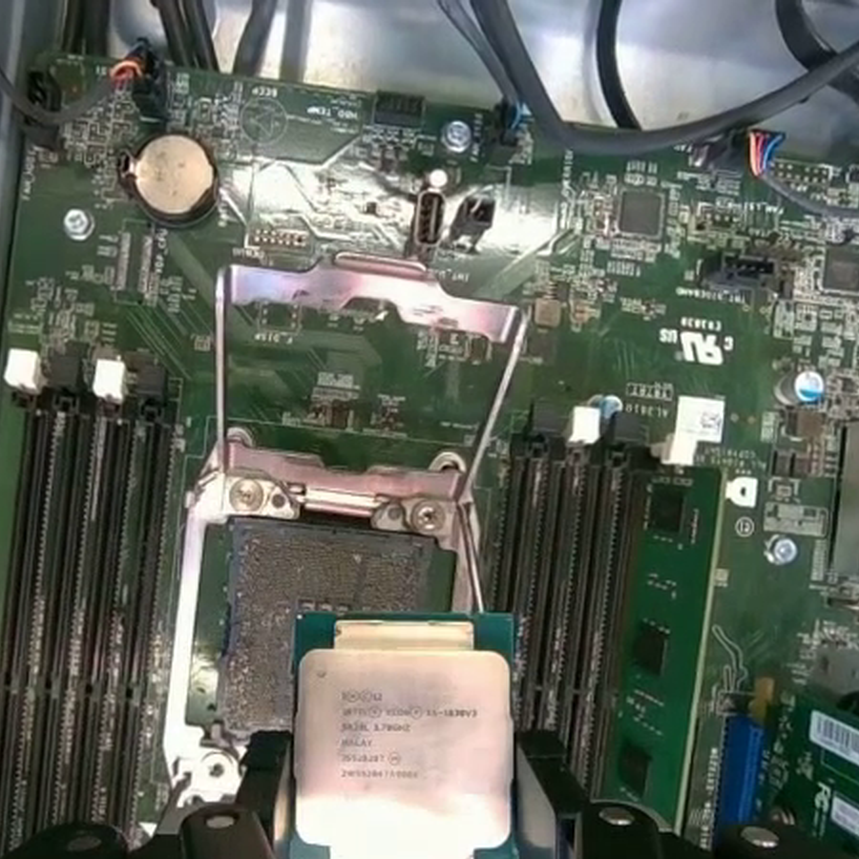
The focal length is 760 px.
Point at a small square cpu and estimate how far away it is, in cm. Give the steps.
Location: (401, 716)
Endpoints: (294, 747), (512, 747)
Span in pixels = 512 - 294 = 218 px
True span: about 4.3 cm
Depth = focal length * true span / span in pixels = 760 * 4.3 / 218 = 15.0 cm
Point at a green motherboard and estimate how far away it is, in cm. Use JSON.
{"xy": [678, 294], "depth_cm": 20.3}
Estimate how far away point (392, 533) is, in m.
0.194
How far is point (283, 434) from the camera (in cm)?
19.7
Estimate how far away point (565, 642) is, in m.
0.199
